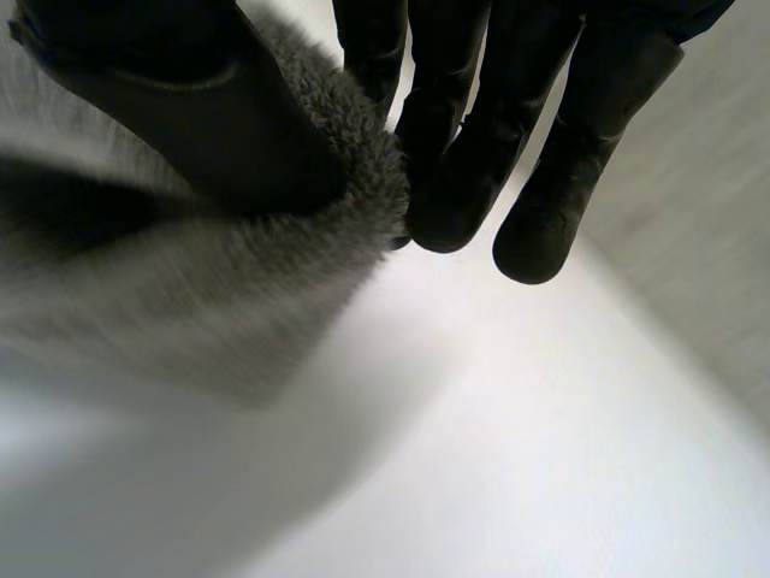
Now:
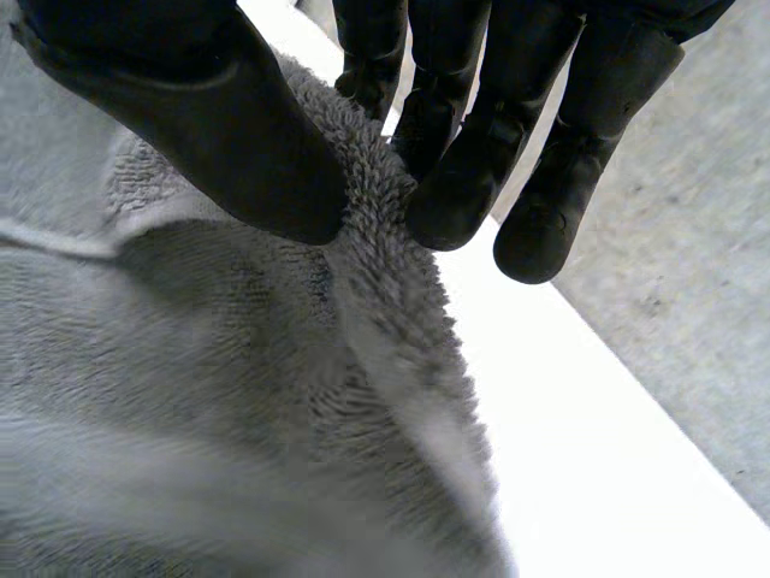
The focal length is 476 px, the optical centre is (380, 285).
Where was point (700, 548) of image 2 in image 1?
[647, 436]
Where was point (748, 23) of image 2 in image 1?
out of view
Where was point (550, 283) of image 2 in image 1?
hidden
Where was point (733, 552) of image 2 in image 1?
[672, 439]
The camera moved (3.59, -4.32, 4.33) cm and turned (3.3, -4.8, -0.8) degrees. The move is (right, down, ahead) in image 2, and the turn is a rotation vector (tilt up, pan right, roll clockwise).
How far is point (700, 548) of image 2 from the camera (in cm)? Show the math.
In image 1: (647, 436)
Lens distortion: small
Without the rotation = (647, 436) rotated by (-3.3, 4.8, 0.8) degrees = (706, 480)
Disparity in y = 480 - 548 = -68 px
Pixels from centre = 480 - 285 = 195 px
Depth = (focal length * move down - pixels from centre * move ahead) / disparity = (476 * (-4.32) - 195 * 4.33) / (-68) = (-2056.32 - 844.35) / (-68) = -2900.67 / (-68) = 42.7 cm
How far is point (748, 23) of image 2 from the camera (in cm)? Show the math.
In image 1: out of view, so can't triangulate
Depth ~ 47.4 cm
